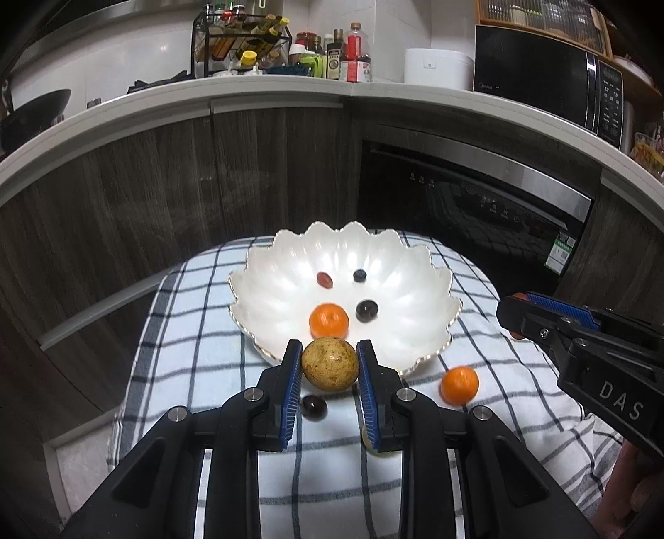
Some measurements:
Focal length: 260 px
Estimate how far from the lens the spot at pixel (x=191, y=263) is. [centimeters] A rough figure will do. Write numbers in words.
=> Forty-two centimetres.
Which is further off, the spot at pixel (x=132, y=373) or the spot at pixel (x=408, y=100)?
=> The spot at pixel (x=408, y=100).
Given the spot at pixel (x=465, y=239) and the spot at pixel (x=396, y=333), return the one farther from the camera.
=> The spot at pixel (x=465, y=239).
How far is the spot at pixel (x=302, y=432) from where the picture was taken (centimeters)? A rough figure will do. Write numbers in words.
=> Twenty-two centimetres.
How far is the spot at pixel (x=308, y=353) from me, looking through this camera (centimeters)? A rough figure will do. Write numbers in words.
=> Eleven centimetres.
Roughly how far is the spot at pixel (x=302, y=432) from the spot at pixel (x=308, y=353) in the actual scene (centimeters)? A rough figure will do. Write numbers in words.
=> Sixteen centimetres.
